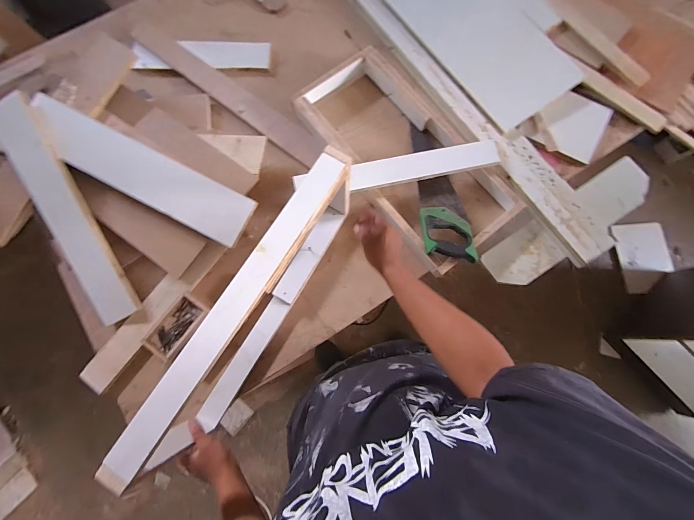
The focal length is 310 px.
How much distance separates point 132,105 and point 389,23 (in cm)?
73.4

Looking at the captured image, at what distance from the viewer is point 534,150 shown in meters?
0.808

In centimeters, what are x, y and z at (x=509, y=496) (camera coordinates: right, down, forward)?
(10.8, 15.7, 20.4)

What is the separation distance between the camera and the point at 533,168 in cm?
78.5

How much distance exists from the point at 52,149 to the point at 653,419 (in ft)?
7.483

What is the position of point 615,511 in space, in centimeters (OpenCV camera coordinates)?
(15.8, 14.8, 18.0)

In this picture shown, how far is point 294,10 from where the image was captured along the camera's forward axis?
0.917m

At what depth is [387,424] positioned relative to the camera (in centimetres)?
36.9

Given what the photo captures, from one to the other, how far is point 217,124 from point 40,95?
368 mm

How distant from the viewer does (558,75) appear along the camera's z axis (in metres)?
0.794

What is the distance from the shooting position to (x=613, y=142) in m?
0.826

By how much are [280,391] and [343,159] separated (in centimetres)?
116.8

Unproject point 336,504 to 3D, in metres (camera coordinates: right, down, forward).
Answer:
(-0.010, 0.221, 0.278)

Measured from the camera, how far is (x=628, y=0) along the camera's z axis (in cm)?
86.0

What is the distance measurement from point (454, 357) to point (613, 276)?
150.4cm

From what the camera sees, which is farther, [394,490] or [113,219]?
[113,219]

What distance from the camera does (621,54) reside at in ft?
2.741

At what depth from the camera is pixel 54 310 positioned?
1379 mm

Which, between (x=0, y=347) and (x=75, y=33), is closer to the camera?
(x=75, y=33)

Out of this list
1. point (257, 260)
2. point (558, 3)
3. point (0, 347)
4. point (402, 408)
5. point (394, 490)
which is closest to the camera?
point (394, 490)

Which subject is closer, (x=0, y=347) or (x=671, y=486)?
(x=671, y=486)

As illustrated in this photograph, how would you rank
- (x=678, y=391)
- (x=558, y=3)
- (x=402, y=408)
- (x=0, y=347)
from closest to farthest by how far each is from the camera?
(x=402, y=408), (x=558, y=3), (x=678, y=391), (x=0, y=347)

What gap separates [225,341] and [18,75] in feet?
3.345
